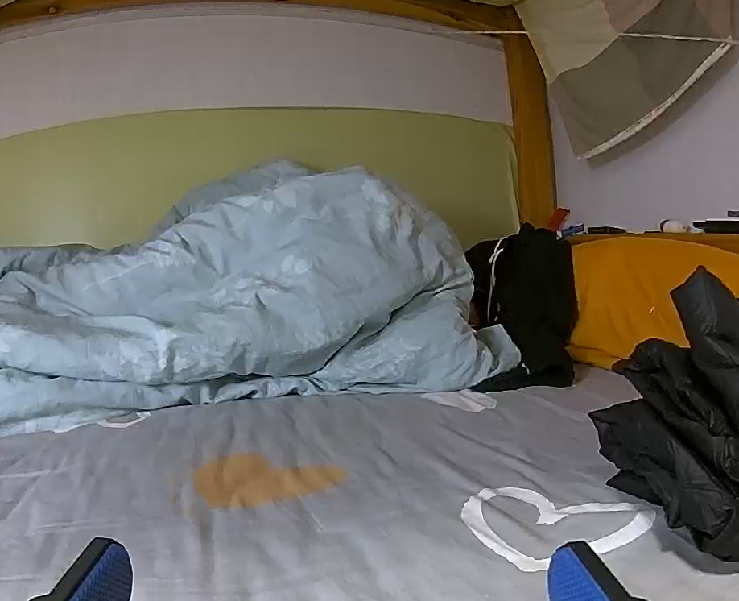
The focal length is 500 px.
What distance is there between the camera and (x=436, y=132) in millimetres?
1165

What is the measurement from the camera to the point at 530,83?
1.215m

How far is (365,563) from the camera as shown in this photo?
0.870 feet

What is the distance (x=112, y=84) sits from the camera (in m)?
0.897

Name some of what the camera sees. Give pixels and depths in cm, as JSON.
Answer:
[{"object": "grey bedsheet", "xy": [258, 587], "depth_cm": 24.1}, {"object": "bunched pale blue duvet", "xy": [146, 321], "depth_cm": 59.0}]

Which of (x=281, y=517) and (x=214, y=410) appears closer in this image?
(x=281, y=517)

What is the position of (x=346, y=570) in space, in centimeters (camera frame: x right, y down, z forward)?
(-1.2, 15.6, 25.8)

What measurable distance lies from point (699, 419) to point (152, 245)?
70.2 centimetres

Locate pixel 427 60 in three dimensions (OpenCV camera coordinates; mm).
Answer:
(151, -617, 1153)

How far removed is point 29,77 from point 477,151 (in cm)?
107.4

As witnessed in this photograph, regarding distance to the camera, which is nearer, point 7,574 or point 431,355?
point 7,574

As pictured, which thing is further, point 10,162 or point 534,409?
point 10,162

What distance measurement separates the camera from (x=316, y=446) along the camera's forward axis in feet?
1.538

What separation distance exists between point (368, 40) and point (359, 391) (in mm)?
879

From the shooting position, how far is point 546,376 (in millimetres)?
687

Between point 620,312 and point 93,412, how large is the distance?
80.5cm

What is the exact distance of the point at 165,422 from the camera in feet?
1.776

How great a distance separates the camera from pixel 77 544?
10.91 inches
